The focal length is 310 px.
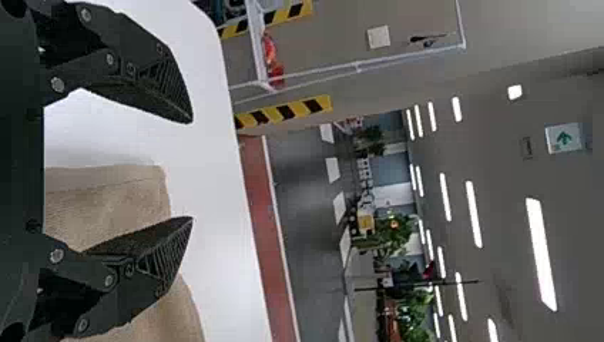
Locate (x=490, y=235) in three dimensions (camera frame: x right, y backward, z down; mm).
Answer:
(3216, -5223, 1128)

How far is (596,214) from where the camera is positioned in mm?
2524

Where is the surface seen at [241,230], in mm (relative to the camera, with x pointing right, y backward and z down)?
(-96, -489, 96)

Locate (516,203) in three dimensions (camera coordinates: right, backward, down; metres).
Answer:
(2.810, -4.013, 0.437)

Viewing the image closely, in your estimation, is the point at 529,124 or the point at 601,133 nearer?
the point at 601,133

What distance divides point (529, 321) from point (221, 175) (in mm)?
5336

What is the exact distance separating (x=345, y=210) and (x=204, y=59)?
314.69 inches

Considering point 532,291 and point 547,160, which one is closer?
point 547,160

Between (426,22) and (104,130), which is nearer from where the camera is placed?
(104,130)

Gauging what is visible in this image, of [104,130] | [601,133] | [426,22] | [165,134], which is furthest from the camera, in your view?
[601,133]

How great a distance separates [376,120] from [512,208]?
34.112 ft

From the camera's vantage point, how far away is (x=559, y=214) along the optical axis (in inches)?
119.97

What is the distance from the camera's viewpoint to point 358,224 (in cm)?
875.8

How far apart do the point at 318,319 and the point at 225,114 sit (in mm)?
4055

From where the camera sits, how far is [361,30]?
191.9cm

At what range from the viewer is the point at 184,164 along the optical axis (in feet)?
1.23

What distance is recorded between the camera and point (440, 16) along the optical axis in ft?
5.92

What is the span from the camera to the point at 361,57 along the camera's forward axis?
6.309 feet

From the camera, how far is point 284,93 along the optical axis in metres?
2.02

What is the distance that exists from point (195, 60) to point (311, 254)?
13.233 feet

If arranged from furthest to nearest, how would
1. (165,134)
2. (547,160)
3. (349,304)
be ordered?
(349,304) > (547,160) > (165,134)

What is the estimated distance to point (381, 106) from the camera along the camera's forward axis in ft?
7.50

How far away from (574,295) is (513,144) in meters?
1.74
